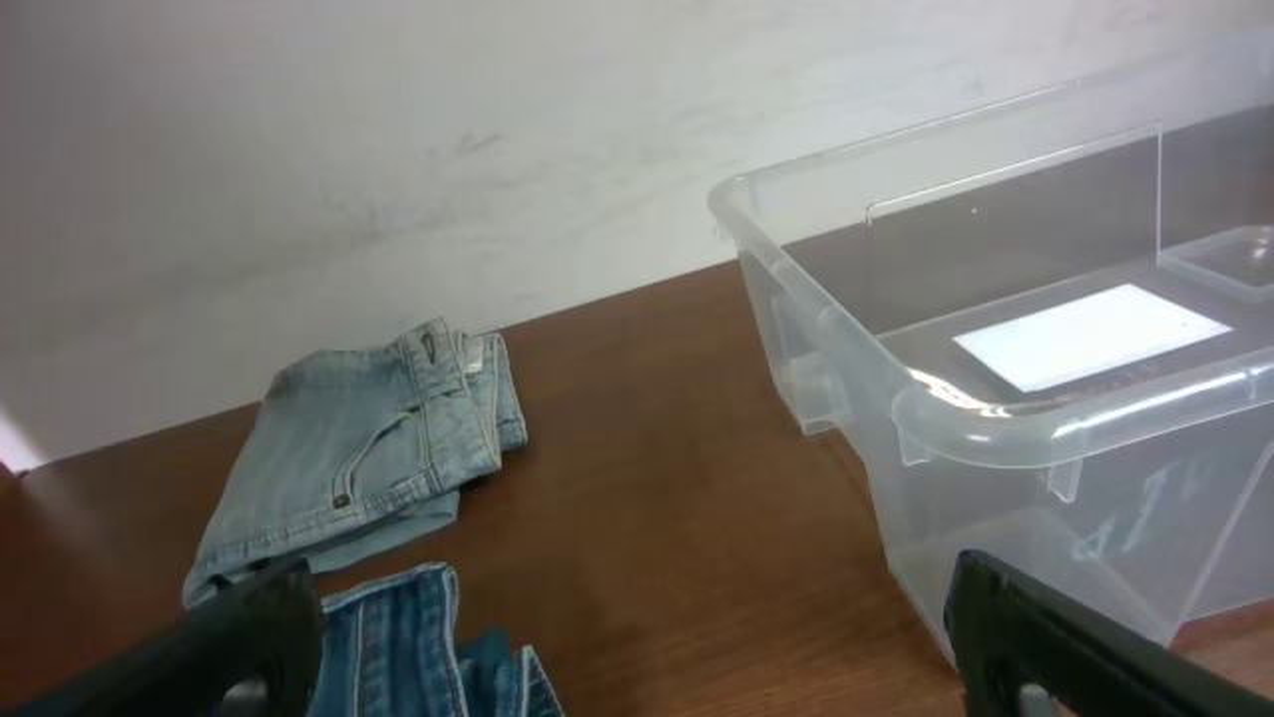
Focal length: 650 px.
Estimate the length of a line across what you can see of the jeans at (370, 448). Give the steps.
Physical size ~ 19.5 cm
Edge pixels: (225, 488), (517, 408)
Size in pixels = sqrt((517 - 225)**2 + (488 - 408)**2) = 303 px
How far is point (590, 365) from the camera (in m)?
0.527
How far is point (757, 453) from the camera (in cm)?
38.3
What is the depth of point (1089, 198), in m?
0.419
